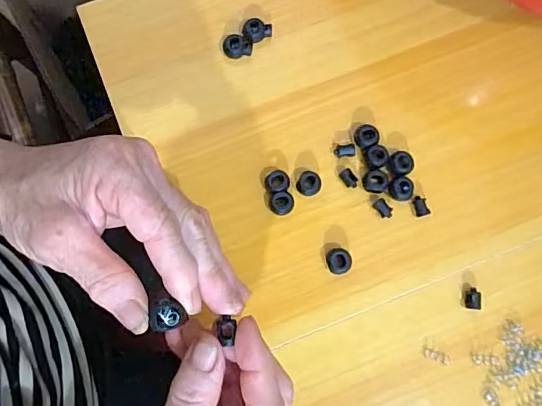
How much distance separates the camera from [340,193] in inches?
13.64

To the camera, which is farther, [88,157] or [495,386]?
[495,386]

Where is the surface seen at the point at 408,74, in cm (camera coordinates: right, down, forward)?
(10.5, -9.9, 36.7)

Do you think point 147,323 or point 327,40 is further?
point 327,40

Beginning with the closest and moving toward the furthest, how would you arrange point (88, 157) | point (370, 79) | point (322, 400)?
point (88, 157) → point (322, 400) → point (370, 79)

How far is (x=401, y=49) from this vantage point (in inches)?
14.63

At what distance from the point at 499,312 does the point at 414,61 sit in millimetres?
194

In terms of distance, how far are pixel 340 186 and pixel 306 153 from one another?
35 mm

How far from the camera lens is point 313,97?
1.180 ft

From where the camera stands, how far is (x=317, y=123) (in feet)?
1.169

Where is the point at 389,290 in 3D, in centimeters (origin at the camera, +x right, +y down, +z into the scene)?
(8.2, 6.1, 33.7)

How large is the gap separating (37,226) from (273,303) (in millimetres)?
176

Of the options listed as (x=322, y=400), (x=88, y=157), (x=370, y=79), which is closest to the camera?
(x=88, y=157)

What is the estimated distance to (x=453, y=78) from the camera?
0.368m

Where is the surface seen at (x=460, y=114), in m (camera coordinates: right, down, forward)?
(0.141, -0.067, 0.363)

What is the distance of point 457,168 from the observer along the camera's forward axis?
1.170 ft

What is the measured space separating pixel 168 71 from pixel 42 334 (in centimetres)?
21.8

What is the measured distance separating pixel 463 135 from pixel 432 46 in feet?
0.244

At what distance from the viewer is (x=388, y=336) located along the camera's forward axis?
1.091 ft

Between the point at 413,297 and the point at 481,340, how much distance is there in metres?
0.053

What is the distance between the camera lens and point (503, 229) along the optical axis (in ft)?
1.153

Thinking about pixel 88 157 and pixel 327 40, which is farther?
pixel 327 40

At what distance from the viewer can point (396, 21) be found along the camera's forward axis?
0.375 m
